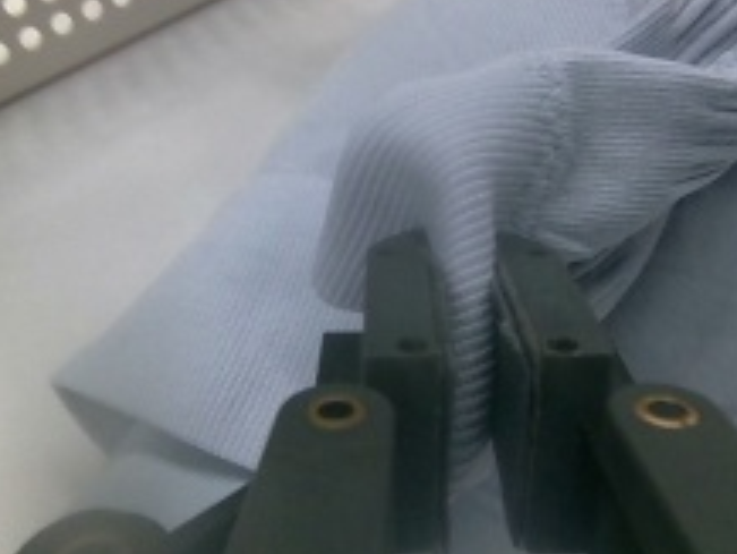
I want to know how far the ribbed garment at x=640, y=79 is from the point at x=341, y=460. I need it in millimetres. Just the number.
82
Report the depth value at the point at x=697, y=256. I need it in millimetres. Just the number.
164
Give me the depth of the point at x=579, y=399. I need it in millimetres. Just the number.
76
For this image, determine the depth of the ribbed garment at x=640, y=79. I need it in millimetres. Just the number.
114
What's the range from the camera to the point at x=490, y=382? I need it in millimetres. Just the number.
92
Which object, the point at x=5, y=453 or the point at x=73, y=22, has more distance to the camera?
point at x=73, y=22
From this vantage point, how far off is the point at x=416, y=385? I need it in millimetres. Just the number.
77
